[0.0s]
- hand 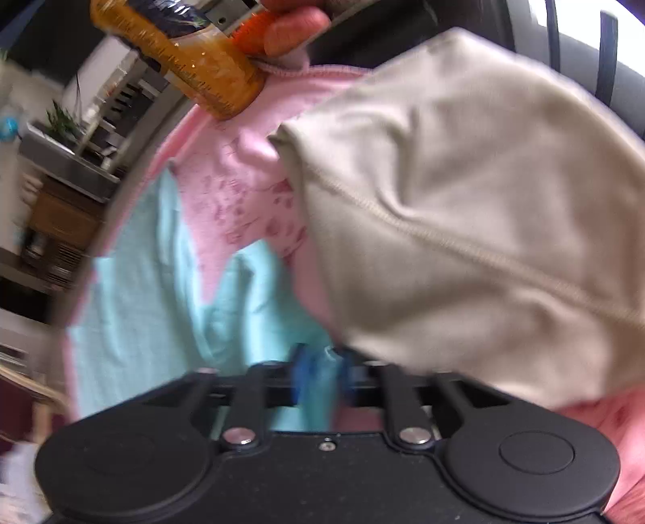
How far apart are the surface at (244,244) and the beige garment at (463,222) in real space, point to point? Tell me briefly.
approx 16.4 cm
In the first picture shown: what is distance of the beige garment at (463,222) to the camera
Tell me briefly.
11.9 cm or so.
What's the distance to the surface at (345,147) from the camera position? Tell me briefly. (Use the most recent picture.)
Around 16.1 cm.
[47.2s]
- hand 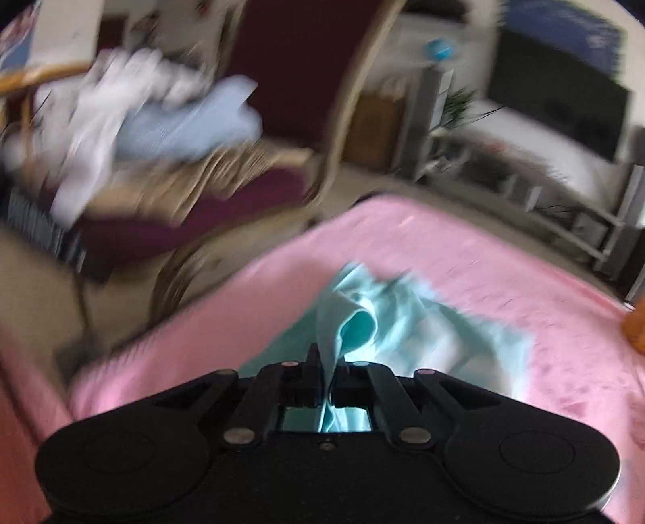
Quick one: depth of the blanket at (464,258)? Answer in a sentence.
It's 42.5 cm away.
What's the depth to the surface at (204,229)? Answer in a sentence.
That's 25.5 cm.
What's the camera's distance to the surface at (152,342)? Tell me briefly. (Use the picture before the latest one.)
24.3 cm from the camera.
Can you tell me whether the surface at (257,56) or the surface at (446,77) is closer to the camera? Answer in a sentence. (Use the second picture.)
It looks like the surface at (257,56) is nearer.
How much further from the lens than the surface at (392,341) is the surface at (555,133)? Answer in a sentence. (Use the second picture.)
I'd say 129.4 cm.
